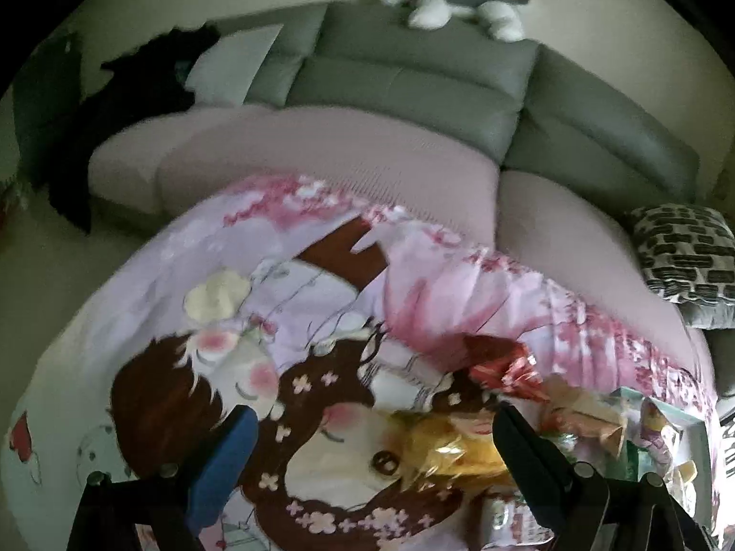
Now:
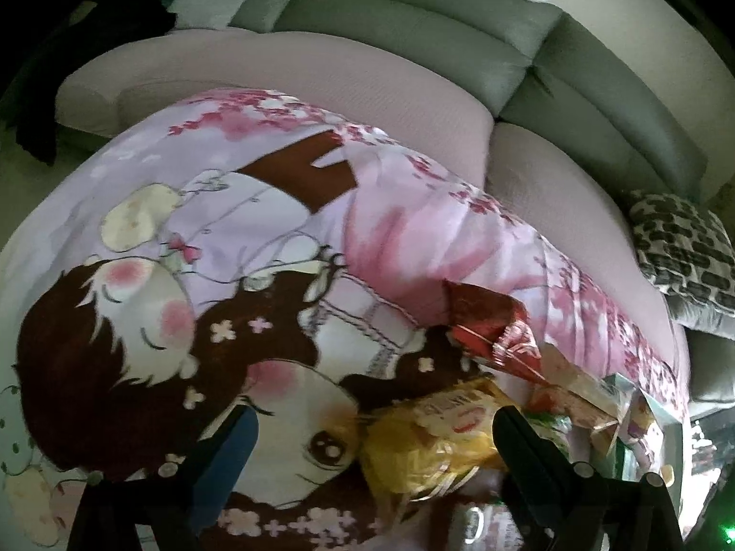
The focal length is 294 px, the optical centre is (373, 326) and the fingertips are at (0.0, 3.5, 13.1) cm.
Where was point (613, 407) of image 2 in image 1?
[616, 415]
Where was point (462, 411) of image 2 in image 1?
[478, 423]
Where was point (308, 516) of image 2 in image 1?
[373, 515]
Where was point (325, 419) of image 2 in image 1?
[382, 442]
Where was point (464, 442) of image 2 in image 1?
[474, 442]
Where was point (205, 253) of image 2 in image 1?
[281, 328]
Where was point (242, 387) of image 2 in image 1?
[320, 423]
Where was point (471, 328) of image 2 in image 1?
[486, 366]
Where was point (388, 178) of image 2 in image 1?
[411, 253]
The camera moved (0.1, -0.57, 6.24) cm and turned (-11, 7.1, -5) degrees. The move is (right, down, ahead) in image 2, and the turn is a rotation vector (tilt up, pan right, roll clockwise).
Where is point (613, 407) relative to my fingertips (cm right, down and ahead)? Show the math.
In image 1: (616, 415)
Lens distortion: large, but it has little effect on this depth
Corrected for the turn = (616, 415) rotated by (11, -7.1, 5) degrees = (547, 368)
Parallax in x = 547 - 613 = -66 px
Pixels from centre = 547 - 373 = 174 px
Depth = (focal length * move right - pixels from centre * move ahead) / parallax = (294 * 0.1 - 174 * 6.24) / (-66) = (29.4 - 1085.76) / (-66) = -1056.36 / (-66) = 16.0 cm
Right of the camera ≈ 18.1 cm
Down from the camera ≈ 6.1 cm
Offset = (right, down, depth) - fingertips = (18.1, 6.1, 16.0) - (0.0, 3.5, 13.1) = (18.1, 2.6, 2.9) cm
Is that point where the fingertips would close? no
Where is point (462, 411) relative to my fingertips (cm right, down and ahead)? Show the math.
In image 1: (478, 423)
Lens distortion: too large to triangulate
Depth by eye ≈ 13.0 cm
Right of the camera ≈ 4.2 cm
Down from the camera ≈ 4.0 cm
Offset = (right, down, depth) - fingertips = (4.2, 4.0, 13.0) - (0.0, 3.5, 13.1) = (4.2, 0.5, -0.1) cm
Is that point where the fingertips would close? maybe
